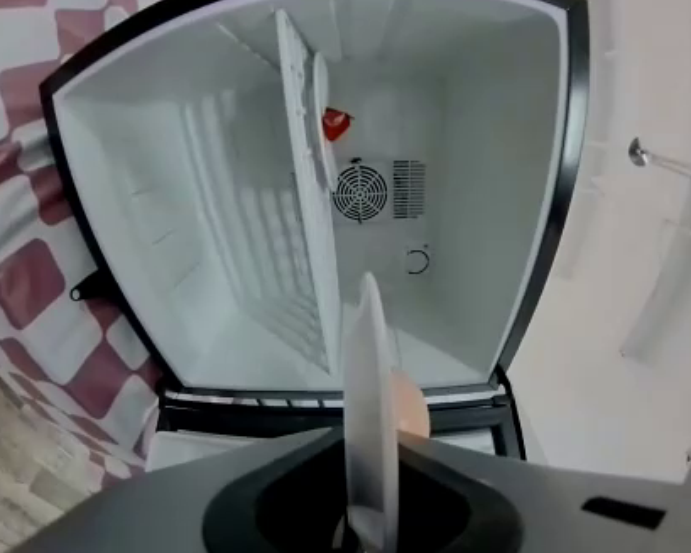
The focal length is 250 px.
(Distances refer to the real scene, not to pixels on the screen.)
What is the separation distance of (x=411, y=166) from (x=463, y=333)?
250mm

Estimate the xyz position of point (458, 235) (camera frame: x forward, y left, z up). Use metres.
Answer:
(0.329, -0.153, 0.057)

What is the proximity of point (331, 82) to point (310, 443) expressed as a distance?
0.392 metres

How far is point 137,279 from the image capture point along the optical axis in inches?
9.81

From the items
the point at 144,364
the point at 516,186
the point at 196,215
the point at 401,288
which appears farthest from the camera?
the point at 401,288

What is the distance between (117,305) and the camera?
0.249 meters

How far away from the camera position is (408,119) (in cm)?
32.3

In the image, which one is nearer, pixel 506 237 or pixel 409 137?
pixel 506 237

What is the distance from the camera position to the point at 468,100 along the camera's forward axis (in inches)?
9.74

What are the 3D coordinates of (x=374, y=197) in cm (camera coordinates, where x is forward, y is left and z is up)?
(37.2, -4.2, 11.8)

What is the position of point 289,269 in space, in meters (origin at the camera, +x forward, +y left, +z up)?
(0.445, 0.098, 0.013)

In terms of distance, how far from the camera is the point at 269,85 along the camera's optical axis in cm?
30.6

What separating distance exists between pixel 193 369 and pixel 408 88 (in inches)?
19.22

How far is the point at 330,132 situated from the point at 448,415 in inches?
13.63

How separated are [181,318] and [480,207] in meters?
0.402

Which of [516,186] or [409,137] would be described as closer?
[516,186]

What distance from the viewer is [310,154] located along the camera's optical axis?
0.698ft

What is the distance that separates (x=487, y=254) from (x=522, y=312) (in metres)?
0.074

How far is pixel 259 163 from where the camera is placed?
361mm

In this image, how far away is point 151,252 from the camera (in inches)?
10.64

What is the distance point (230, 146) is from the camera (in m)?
0.348

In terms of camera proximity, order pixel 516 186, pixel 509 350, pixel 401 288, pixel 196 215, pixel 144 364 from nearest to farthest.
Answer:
pixel 516 186, pixel 509 350, pixel 144 364, pixel 196 215, pixel 401 288

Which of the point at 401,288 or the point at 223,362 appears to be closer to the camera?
the point at 223,362
